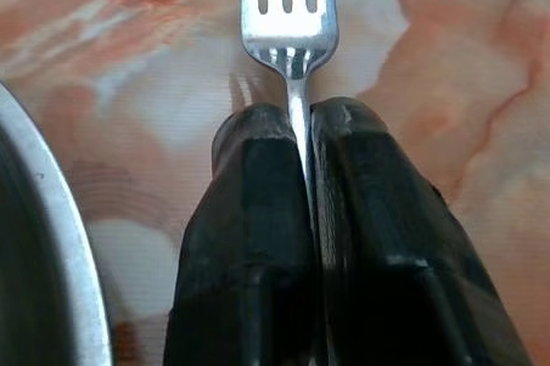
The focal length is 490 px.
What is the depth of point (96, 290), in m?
0.076
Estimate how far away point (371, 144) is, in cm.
7.8
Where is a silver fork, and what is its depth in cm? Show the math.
Pixel: (295, 41)
Endpoints: (245, 47), (335, 47)
Span in the image = 335 - 245 = 90 px
Real span: about 2.3 cm
Distance from the camera = focal length * real span / span in the image = 490 * 2.3 / 90 = 12.5 cm
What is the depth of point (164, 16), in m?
0.149
